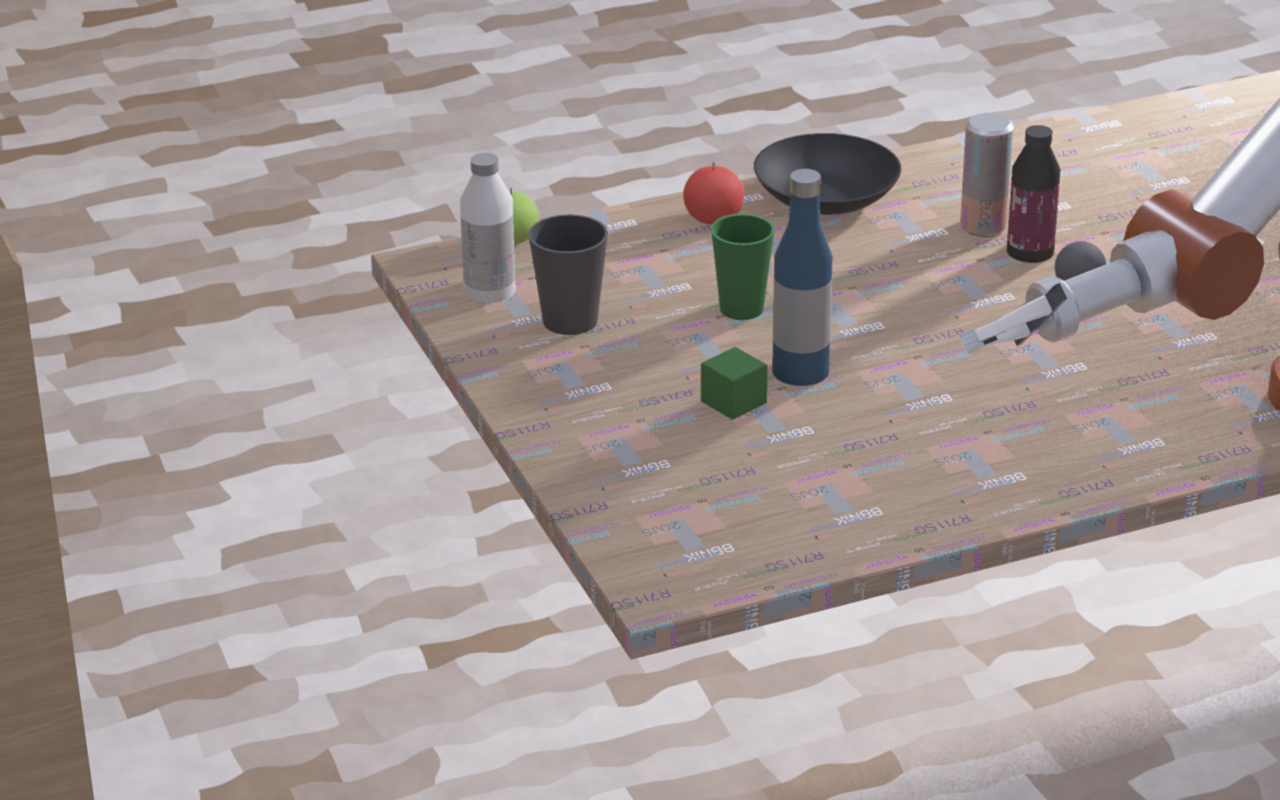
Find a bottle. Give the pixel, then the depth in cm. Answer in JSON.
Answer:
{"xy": [487, 233], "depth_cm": 319.0}

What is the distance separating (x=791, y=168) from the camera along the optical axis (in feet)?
11.374

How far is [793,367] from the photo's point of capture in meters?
3.077

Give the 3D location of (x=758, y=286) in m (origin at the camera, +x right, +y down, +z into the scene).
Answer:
(0.127, -0.122, 3.181)

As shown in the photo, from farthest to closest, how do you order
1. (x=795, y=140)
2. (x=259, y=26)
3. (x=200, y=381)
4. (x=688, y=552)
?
(x=259, y=26), (x=200, y=381), (x=795, y=140), (x=688, y=552)

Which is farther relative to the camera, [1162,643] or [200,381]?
[200,381]

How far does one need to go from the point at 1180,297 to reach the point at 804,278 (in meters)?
0.417

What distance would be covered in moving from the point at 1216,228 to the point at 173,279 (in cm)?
266.6

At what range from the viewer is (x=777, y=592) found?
109.48 inches

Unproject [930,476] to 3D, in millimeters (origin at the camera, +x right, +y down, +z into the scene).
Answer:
(288, 76, 2944)

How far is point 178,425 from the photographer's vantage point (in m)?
4.679

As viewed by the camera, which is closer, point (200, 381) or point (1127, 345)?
point (1127, 345)

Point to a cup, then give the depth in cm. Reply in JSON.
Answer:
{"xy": [742, 263], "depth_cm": 315.5}

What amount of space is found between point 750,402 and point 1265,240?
2.257ft

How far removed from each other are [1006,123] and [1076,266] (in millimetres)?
195

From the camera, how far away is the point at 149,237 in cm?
519.4

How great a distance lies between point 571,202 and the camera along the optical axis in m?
5.290

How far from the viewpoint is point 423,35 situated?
5.879 m

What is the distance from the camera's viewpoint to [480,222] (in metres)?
3.183
